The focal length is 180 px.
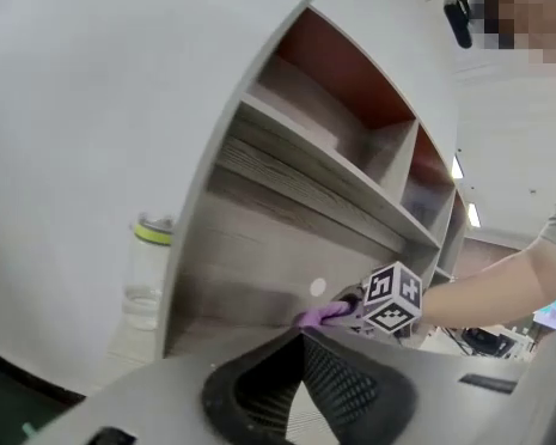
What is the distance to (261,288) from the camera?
35.4cm

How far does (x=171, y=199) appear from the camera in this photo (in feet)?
0.895

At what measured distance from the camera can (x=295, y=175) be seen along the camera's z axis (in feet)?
1.104

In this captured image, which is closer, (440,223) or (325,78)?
(325,78)

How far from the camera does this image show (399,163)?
0.319m

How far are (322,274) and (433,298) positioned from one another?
0.799 feet

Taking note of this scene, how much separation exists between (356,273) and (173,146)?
512mm

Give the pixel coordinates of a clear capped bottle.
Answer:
(148, 273)

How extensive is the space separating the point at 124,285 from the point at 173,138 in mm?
247

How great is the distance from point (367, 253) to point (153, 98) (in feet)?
1.937

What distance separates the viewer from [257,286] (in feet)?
1.147

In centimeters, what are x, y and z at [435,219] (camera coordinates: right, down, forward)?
(49.9, -2.1, 46.1)

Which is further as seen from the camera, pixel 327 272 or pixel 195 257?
pixel 327 272

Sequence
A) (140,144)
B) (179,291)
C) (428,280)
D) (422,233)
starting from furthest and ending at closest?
(428,280)
(422,233)
(179,291)
(140,144)

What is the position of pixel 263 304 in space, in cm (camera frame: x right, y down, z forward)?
(-3.2, 17.4, 36.0)

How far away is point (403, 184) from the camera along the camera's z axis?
305mm

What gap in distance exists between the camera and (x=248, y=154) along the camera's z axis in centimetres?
30.0

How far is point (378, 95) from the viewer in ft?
0.993
